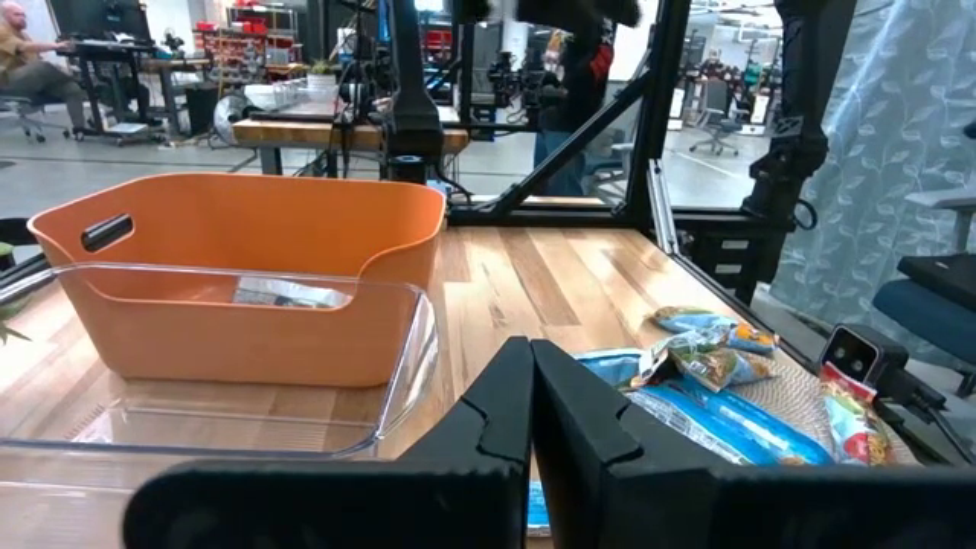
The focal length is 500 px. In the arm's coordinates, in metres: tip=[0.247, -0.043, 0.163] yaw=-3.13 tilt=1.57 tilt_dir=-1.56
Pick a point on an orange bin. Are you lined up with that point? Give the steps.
Orange bin: pixel (346, 229)
Spot straight below the gripper: below the image
Error right in the image: about -0.159 m
Error up in the image: about 0.399 m
Image right, in the arm's axes = (cos(yaw), sin(yaw)) = (cos(-3.13), sin(-3.13)) = (-1.000, -0.012)
Image up, in the arm's axes = (-sin(yaw), cos(yaw)) = (0.012, -1.000)
Move = error right * image right + error up * image up = -0.159 * (-1.000, -0.012) + 0.399 * (0.012, -1.000) = (0.164, -0.397) m
Goal = tip + move = (0.247, -0.043) + (0.164, -0.397) = (0.411, -0.440) m
Distance to move = sqrt(0.164^2 + (-0.397)^2) = 0.430 m
Lined up (within 0.02 m)? 0.430 >= 0.02, so no
